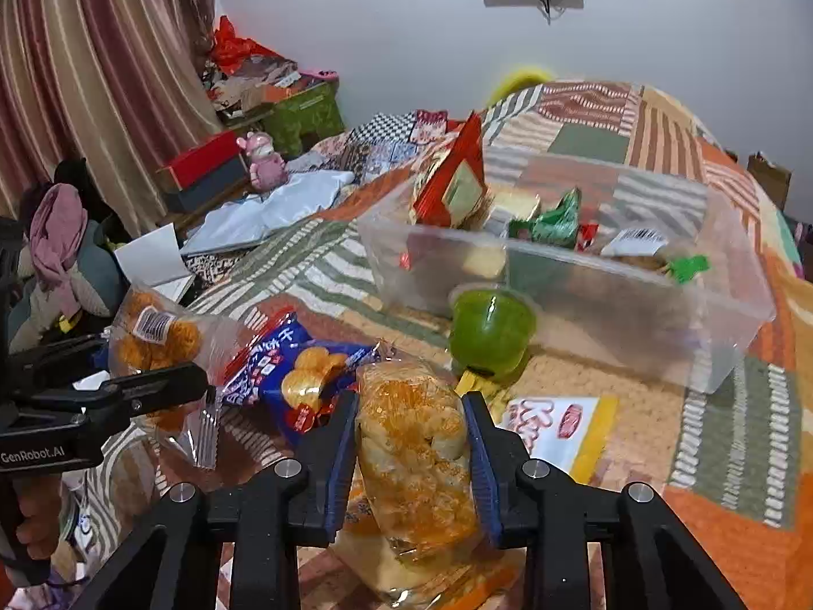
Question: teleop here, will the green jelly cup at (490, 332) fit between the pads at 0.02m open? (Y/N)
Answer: N.

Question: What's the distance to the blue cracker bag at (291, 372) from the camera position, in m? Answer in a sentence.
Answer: The camera is 0.185m from the blue cracker bag at (291, 372).

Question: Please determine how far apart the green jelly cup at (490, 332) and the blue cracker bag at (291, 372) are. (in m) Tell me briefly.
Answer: 0.109m or so.

